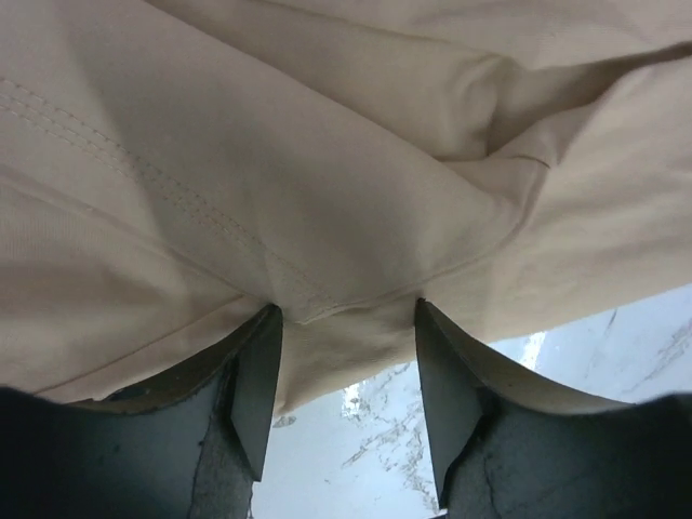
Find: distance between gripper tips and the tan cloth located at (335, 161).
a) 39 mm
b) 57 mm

b) 57 mm

